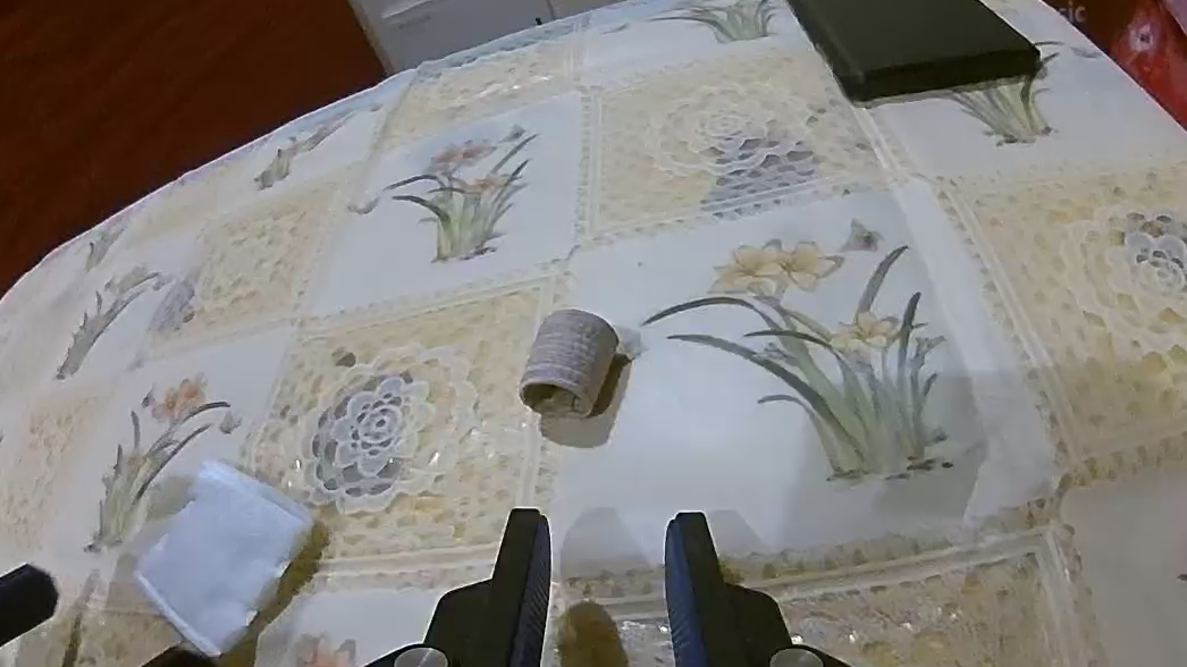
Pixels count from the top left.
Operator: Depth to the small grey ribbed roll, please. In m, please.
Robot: 0.167m
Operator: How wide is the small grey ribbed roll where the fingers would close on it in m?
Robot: 0.019m
